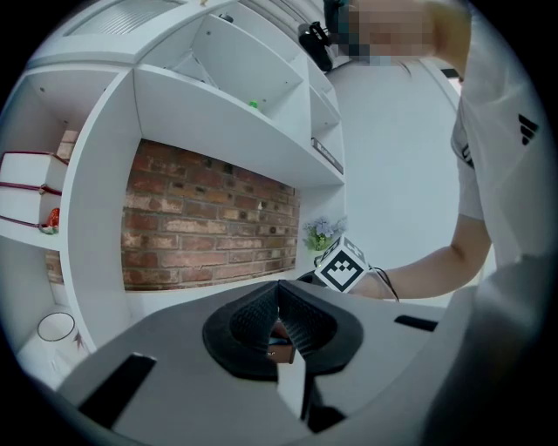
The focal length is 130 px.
Question: Assess if the surface at x=157, y=200 is at a larger distance from the camera than the surface at x=224, y=226.
[a] Yes [b] No
Answer: b

Question: What's the difference between how far the surface at x=383, y=127 is and how far the surface at x=333, y=287 is from the camera?
[a] 640 millimeters [b] 412 millimeters
Answer: b

Question: Based on this photo, what's the distance between the surface at x=157, y=200 and the surface at x=316, y=150?
[a] 1140 millimeters [b] 517 millimeters [c] 768 millimeters [d] 1693 millimeters
Answer: b

Question: The surface at x=316, y=150 vs the surface at x=273, y=248: is the first one farther from the camera?
[a] No [b] Yes
Answer: a

Question: How long would a straight line from the surface at x=357, y=114 to the surface at x=383, y=127 be?
[a] 467 millimeters [b] 1952 millimeters [c] 954 millimeters [d] 228 millimeters
Answer: d

Question: Can you tell how far the surface at x=357, y=114 is from the camera?
[a] 151 millimeters [b] 329 millimeters [c] 1566 millimeters [d] 718 millimeters
Answer: d

